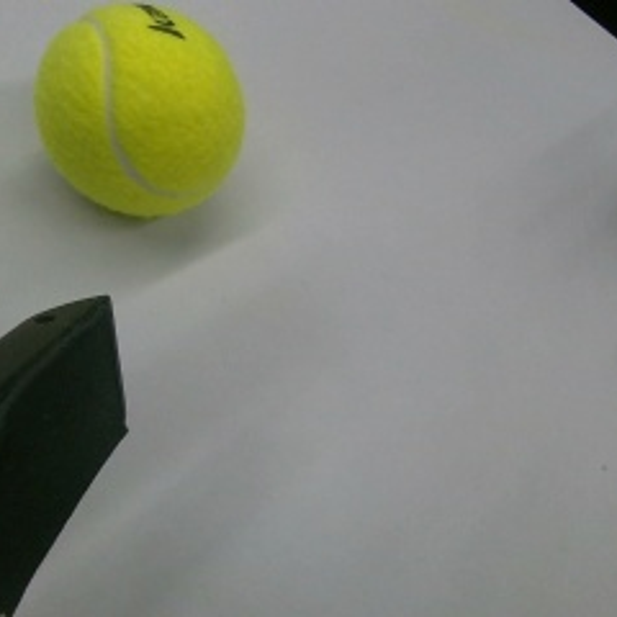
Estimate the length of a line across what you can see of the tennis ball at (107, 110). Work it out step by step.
Real span: about 6.2 cm
Opposite edges: (34, 110), (242, 110)
Span in the image = 242 - 34 = 208 px
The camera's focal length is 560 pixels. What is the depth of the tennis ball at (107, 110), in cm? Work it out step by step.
Depth = focal length * real span / span in the image = 560 * 6.2 / 208 = 16.7 cm
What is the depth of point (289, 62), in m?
0.281
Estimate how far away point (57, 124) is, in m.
0.163
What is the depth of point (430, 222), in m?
0.258
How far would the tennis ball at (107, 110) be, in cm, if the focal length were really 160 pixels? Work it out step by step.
Depth = focal length * real span / span in the image = 160 * 6.2 / 208 = 4.8 cm
